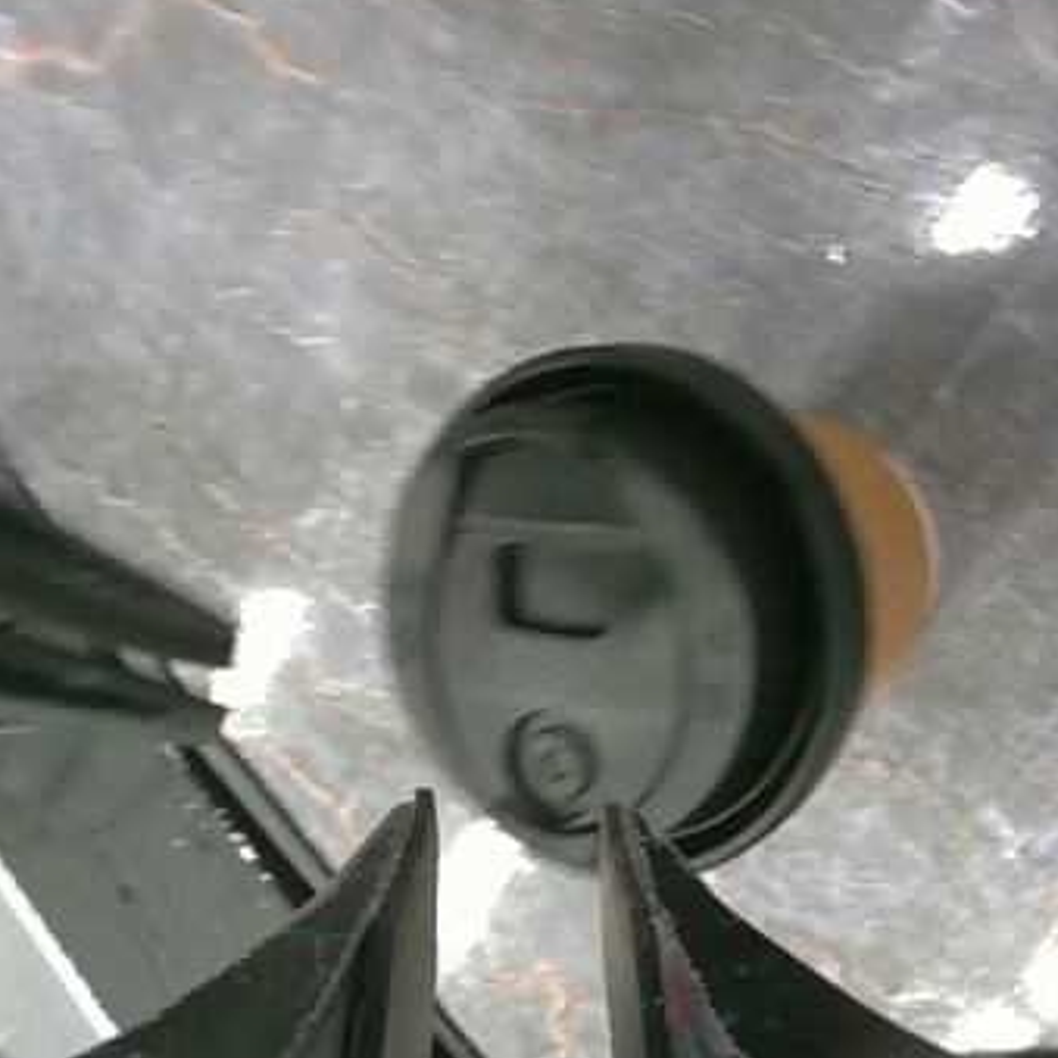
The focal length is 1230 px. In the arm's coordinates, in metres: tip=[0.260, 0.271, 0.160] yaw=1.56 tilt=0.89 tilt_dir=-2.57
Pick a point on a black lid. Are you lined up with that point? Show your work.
Black lid: at (625, 625)
Where the gripper would land, going straight down: (677, 761)
Gap right in the picture ≈ -0.008 m
Gap up in the picture ≈ 0.020 m
Picture right, in the arm's axes = (cos(yaw), sin(yaw)) = (cos(1.56), sin(1.56)) = (0.011, 1.000)
Picture up, in the arm's axes = (-sin(yaw), cos(yaw)) = (-1.000, 0.011)
Move = gap right * picture right + gap up * picture up = -0.008 * (0.011, 1.000) + 0.020 * (-1.000, 0.011) = (-0.020, -0.008) m
Target = tip + move = (0.260, 0.271) + (-0.020, -0.008) = (0.240, 0.263) m
Distance to move = sqrt((-0.020)^2 + (-0.008)^2) = 0.022 m
Lined up (within 0.02 m)? 0.022 >= 0.02, so no
